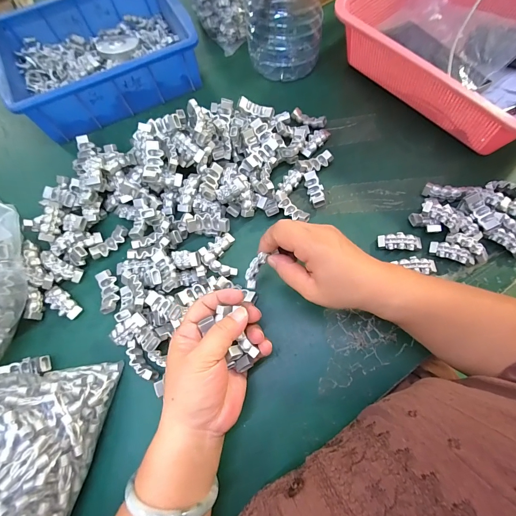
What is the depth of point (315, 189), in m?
0.361
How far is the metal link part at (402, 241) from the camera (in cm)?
34.1
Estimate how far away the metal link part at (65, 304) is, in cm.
32.7
